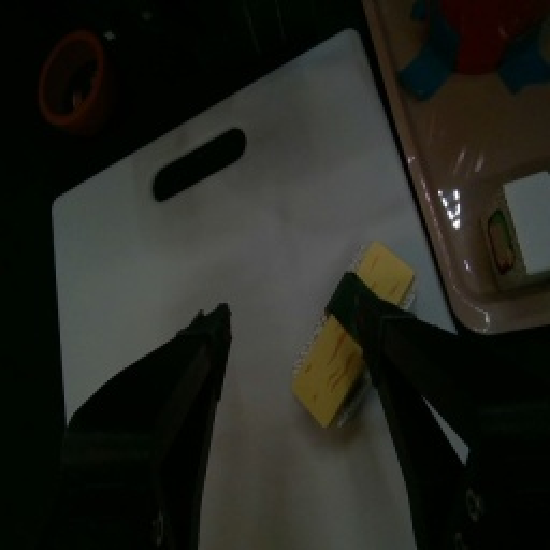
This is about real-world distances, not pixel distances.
The direct distance between the spot at pixel (x=531, y=26) and the spot at pixel (x=76, y=304) works out to 33 cm.
The spot at pixel (x=482, y=168) appears at a camera distance of 20 cm.
The spot at pixel (x=499, y=310) sits 18 cm from the camera.
